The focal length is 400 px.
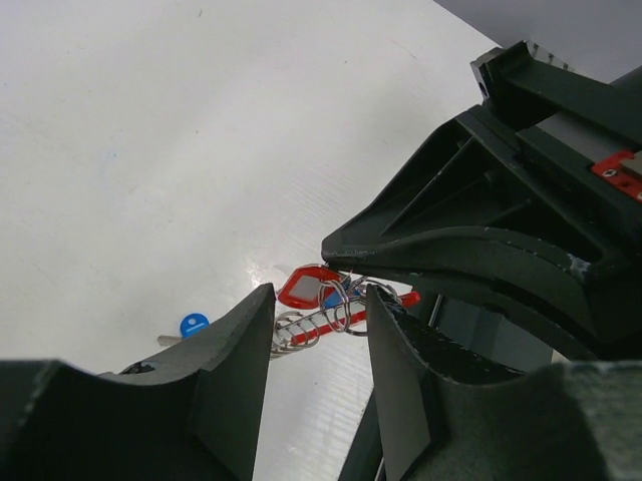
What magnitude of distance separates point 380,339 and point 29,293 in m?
0.291

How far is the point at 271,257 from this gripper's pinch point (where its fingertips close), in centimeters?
21.2

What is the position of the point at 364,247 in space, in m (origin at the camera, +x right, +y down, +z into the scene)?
(0.016, 0.000, 0.158)

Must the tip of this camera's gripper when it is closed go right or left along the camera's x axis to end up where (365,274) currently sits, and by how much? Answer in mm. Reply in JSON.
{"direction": "right", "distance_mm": 19}

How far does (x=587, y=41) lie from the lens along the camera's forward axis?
0.597 metres

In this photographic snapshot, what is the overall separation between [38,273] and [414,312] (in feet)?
1.061

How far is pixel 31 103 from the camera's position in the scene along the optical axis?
0.340 metres

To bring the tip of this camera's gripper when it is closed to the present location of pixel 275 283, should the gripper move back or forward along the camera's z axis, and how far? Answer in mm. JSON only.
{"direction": "forward", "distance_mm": 199}

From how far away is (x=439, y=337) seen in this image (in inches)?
3.71

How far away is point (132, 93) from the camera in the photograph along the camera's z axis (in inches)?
14.74

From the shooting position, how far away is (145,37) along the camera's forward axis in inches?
15.87

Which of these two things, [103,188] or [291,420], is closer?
[291,420]

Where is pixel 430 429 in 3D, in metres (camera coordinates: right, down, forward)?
(0.017, 0.029, 0.062)

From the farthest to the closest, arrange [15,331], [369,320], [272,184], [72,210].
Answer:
[272,184] → [72,210] → [15,331] → [369,320]

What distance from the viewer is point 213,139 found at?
1.255ft

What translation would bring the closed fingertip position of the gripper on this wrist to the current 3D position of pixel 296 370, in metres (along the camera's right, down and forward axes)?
(-0.021, 0.085, 0.177)

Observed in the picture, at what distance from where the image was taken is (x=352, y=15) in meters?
0.515

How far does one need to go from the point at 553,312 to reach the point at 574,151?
0.043m

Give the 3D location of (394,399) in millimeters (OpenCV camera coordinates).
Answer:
(17, 36, 92)

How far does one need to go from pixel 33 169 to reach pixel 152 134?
100 millimetres

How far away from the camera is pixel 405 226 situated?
0.498 ft

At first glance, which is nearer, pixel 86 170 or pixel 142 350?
pixel 142 350

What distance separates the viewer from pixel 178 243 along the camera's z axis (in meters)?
0.335

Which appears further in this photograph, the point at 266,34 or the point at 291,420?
the point at 266,34

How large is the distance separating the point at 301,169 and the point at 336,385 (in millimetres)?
210

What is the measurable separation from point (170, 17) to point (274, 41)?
115mm

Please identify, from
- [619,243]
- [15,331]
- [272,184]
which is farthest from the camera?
[272,184]
